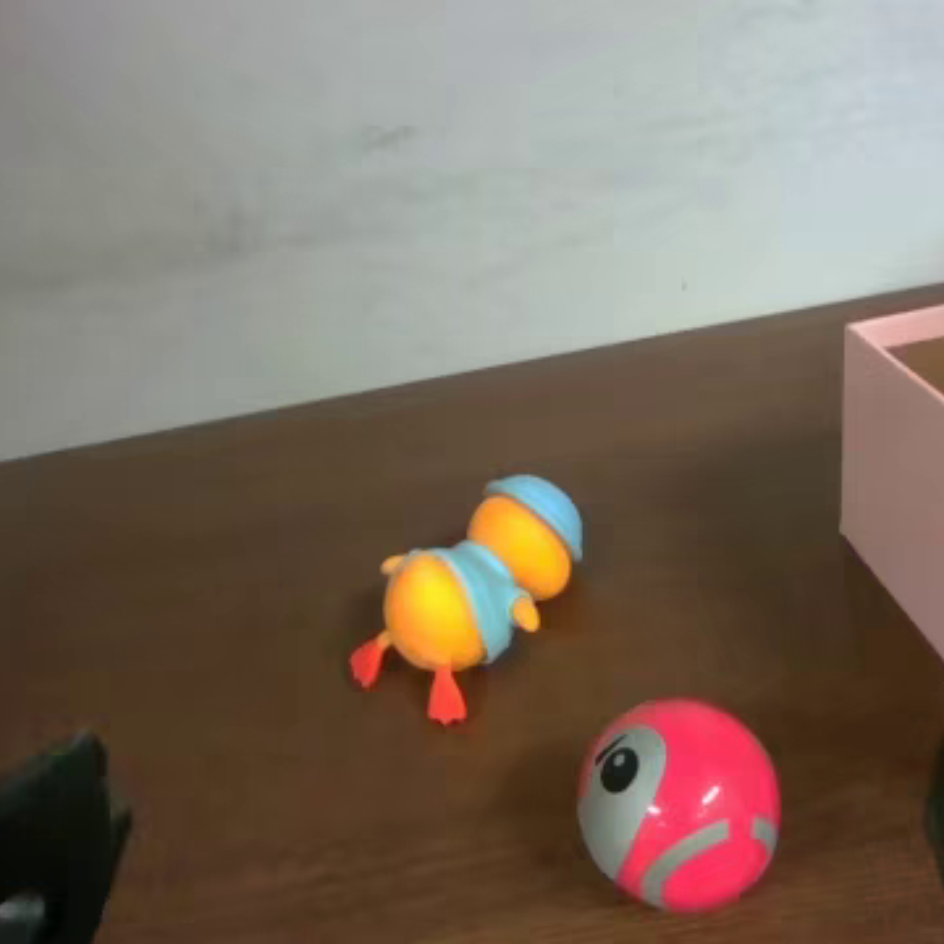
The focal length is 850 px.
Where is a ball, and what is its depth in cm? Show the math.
Location: (677, 798)
Opposite edges: (580, 806), (777, 806)
Span in pixels = 777 − 580 = 197 px
Real span ≈ 5.4 cm
Depth = focal length × real span ÷ span in pixels = 850 × 5.4 ÷ 197 = 23.3 cm
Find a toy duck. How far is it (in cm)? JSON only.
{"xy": [462, 591], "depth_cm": 33.6}
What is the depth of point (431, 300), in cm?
60.4
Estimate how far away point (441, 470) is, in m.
0.513
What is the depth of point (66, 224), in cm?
55.9
